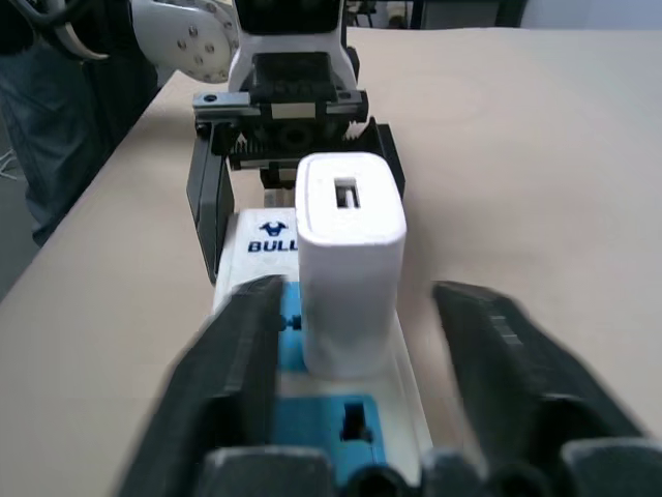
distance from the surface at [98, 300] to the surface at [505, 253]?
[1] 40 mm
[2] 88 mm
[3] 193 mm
3
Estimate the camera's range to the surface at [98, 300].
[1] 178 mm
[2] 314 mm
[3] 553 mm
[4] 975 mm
1
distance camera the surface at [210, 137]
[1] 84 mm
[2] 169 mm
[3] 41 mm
2
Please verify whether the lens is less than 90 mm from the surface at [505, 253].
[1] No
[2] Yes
1
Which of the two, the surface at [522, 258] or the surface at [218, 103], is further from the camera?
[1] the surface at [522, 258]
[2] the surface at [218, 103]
1
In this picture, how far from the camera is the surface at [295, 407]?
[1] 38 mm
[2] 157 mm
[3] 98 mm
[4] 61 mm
3
